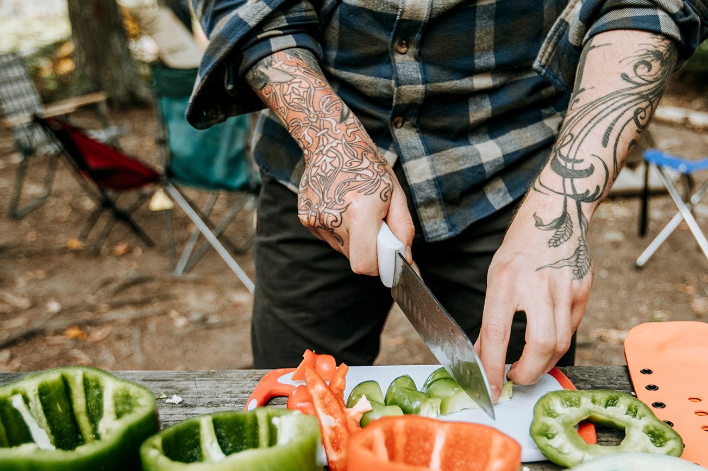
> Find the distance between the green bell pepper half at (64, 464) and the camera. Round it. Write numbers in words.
Thirty-eight centimetres.
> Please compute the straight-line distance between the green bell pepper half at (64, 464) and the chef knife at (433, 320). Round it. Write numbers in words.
Twenty-four centimetres.
